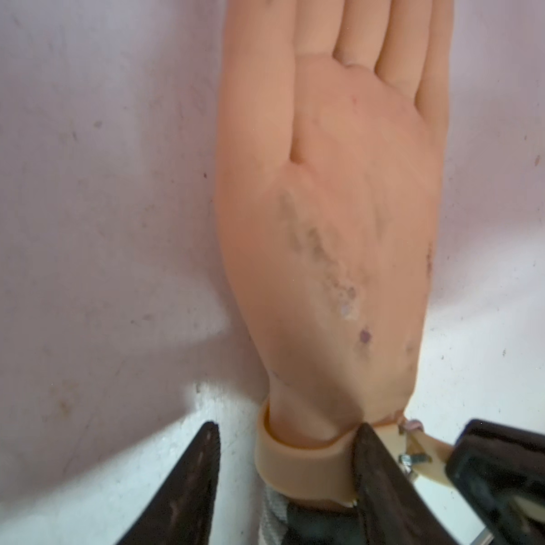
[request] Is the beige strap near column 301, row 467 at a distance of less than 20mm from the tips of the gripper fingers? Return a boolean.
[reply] True
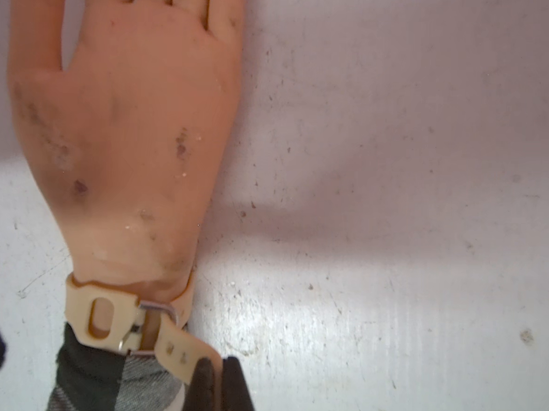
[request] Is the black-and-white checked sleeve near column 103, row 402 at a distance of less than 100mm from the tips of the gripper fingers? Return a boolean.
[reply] True
